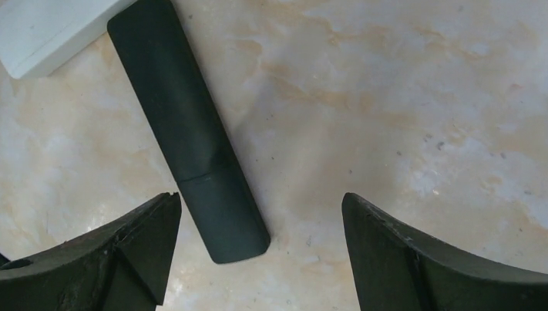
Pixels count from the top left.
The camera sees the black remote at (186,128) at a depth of 0.176 m.
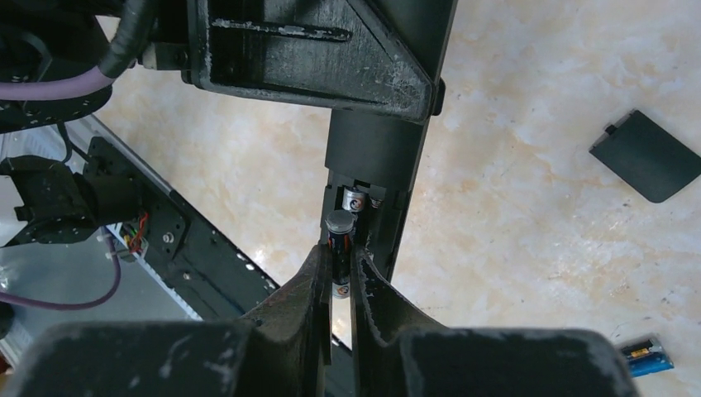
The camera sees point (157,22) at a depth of 0.123 m.
